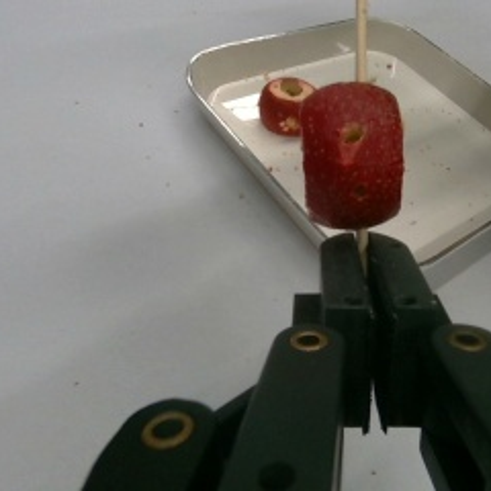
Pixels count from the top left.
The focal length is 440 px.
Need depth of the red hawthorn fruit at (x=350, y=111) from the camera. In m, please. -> 0.081 metres
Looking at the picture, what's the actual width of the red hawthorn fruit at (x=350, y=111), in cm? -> 1.9 centimetres
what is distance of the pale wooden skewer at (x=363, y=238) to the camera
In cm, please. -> 9.7 centimetres
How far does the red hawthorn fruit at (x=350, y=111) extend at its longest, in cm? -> 2.8 centimetres
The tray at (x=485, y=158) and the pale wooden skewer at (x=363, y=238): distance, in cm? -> 16.2 centimetres
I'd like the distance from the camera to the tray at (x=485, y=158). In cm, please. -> 23.1 centimetres
